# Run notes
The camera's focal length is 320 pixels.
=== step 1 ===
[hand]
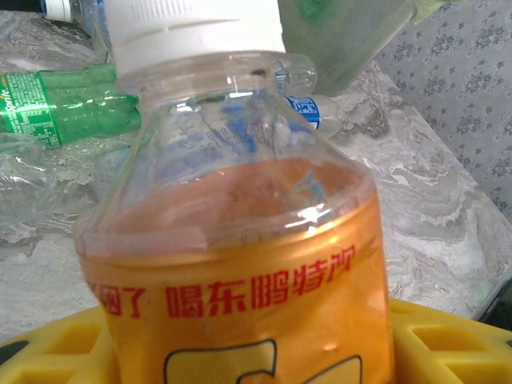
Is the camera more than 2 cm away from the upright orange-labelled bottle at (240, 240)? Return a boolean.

true

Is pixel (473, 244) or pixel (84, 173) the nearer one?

The closer one is pixel (84, 173).

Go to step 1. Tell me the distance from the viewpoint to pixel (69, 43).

Somewhere near 34.5 cm.

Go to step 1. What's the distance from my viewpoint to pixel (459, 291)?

Its depth is about 41.6 cm.

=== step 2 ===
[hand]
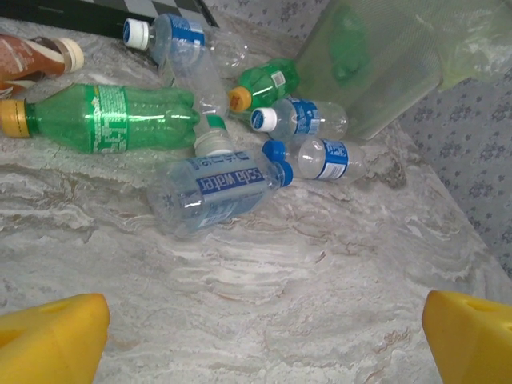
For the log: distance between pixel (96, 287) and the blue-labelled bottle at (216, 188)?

About 12.1 cm, straight-line.

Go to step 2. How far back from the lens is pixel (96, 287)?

I'd estimate 23.5 cm.

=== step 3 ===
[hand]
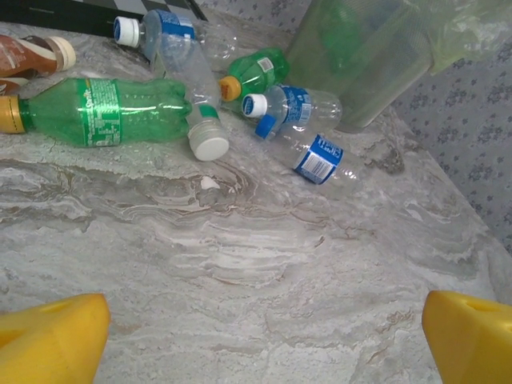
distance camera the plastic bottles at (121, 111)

Maybe 27.6 cm.

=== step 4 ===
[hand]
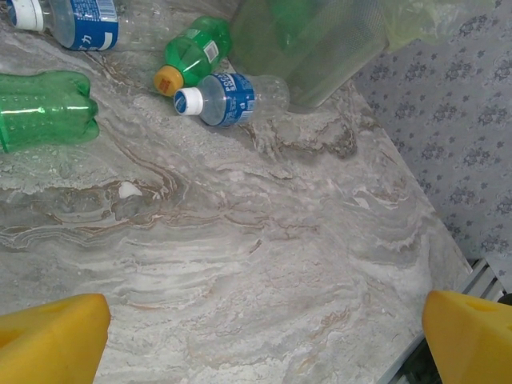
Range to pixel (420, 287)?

48.9 cm from the camera.

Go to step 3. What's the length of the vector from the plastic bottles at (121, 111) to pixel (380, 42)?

Straight line: 36.0 cm.

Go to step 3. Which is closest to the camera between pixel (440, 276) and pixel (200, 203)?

It looks like pixel (200, 203) is nearer.

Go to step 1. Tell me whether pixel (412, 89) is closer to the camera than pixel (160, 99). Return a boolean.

false

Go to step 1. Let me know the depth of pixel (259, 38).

Roughly 6.2 cm from the viewpoint.

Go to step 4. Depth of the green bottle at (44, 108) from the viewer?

Roughly 24.0 cm from the viewpoint.

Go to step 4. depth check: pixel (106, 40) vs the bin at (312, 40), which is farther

The bin at (312, 40), I'd say.

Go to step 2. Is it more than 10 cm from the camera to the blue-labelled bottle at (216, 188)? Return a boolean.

true

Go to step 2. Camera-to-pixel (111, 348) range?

Somewhere near 21.9 cm.

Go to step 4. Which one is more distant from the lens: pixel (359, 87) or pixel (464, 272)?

Pixel (359, 87) is more distant.

